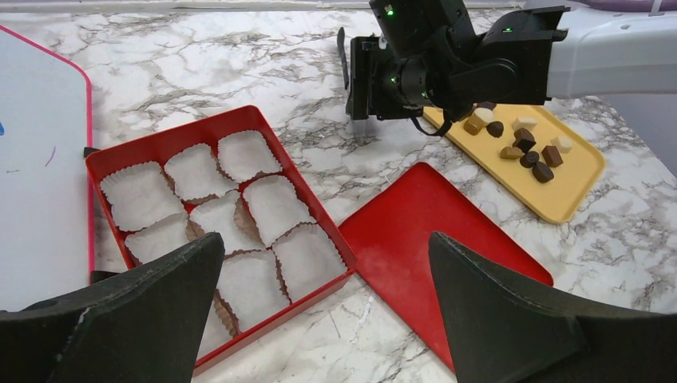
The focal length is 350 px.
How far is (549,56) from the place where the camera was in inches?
10.64

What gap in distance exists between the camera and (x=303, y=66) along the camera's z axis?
585mm

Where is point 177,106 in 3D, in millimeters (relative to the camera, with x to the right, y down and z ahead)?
(-234, -127, 490)

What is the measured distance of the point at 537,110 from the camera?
650mm

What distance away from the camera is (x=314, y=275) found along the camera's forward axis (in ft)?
1.316

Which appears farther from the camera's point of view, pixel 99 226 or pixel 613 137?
pixel 613 137

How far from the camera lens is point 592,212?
555mm

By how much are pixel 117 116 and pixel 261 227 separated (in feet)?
0.850

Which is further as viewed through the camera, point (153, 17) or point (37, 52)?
point (153, 17)

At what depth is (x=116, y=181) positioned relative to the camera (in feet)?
1.294

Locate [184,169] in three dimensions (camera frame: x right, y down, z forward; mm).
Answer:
(-192, -32, 421)

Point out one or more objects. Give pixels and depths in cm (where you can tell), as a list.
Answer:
- yellow tray (575, 187): 57.0 cm
- red lid (423, 231)
- chocolate (524, 140): 57.1 cm

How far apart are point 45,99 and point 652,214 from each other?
2.930 feet

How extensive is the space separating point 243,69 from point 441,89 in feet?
1.144

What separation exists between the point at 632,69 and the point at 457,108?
0.135 metres

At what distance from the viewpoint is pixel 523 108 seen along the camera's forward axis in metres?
0.649

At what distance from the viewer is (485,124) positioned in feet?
1.932

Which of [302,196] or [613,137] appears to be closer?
[302,196]
